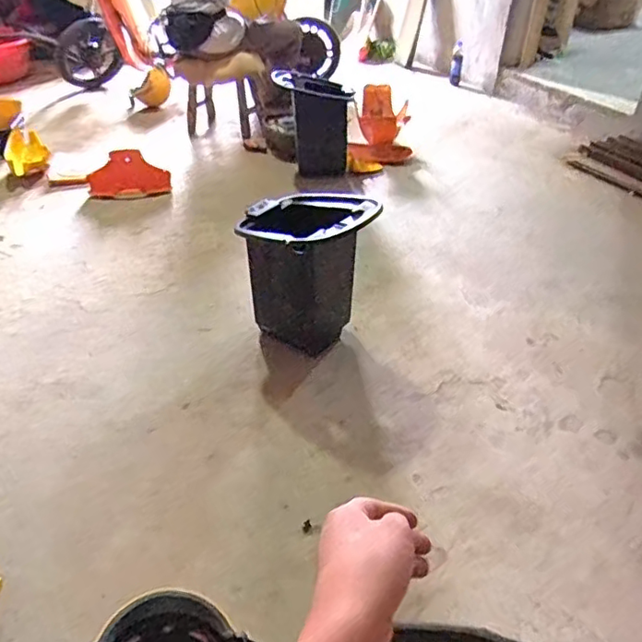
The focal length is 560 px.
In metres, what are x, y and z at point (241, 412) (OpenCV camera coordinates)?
(-0.171, 0.197, 1.203)

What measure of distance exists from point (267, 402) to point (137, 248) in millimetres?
741

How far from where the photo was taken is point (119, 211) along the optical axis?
73.78 inches

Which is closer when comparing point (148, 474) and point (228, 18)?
point (148, 474)

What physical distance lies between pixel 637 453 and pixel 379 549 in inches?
38.81

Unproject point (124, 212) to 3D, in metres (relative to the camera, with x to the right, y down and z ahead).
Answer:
(-0.654, -0.360, 1.866)

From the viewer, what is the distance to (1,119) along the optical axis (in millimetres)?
2308

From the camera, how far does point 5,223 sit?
1791 mm

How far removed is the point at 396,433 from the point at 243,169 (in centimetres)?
148.3

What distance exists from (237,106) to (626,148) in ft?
5.551

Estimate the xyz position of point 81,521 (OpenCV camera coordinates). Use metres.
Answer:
(-0.414, 0.347, 0.973)

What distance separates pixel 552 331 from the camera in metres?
1.430

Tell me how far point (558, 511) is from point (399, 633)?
400mm

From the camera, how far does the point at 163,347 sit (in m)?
1.358

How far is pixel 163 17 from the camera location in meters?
2.346

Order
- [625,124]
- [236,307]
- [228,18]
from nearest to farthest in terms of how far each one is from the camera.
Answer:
[236,307] → [228,18] → [625,124]

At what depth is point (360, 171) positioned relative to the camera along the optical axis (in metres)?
2.229

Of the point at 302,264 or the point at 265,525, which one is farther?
the point at 302,264

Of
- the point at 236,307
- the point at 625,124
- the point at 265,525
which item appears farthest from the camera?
the point at 625,124

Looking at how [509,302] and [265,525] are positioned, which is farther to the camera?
[509,302]

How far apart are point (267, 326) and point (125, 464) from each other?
44.8cm

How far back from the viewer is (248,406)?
121.4 cm

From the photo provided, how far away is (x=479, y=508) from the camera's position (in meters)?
1.010
